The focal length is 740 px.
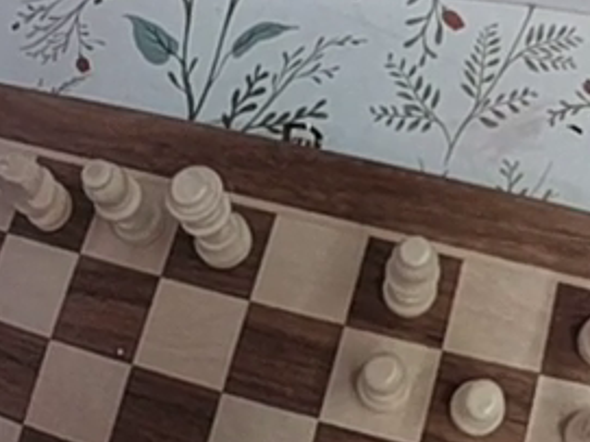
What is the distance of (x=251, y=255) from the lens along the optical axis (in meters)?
0.23

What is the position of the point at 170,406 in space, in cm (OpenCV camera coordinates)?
(-3.9, 5.6, 22.1)

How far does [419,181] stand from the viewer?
0.24 m

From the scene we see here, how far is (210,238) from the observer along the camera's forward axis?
0.718 feet

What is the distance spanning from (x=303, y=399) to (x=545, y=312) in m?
0.08

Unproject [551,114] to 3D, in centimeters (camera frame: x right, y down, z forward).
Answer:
(9.6, -4.1, 26.6)

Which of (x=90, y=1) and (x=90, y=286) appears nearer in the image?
(x=90, y=286)

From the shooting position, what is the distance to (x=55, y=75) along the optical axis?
29.9 centimetres

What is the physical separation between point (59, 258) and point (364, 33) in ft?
0.47

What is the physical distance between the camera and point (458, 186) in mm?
235

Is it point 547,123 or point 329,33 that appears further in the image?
point 329,33

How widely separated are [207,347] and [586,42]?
0.614ft

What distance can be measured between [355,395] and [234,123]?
117 mm

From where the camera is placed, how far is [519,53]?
27.6 cm

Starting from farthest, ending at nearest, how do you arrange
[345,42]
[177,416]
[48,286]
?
[345,42] > [48,286] > [177,416]

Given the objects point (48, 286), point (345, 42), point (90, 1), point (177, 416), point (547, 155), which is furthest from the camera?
point (90, 1)

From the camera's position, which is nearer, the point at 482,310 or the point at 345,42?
the point at 482,310

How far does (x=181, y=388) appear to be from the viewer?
223 mm

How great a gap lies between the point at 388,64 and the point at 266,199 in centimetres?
8.1

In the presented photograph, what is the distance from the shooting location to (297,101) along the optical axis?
0.28m

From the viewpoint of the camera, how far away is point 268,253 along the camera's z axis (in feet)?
0.77

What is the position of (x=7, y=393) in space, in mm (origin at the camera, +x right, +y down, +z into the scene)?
(-96, 55, 229)

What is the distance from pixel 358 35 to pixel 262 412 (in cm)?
15.2
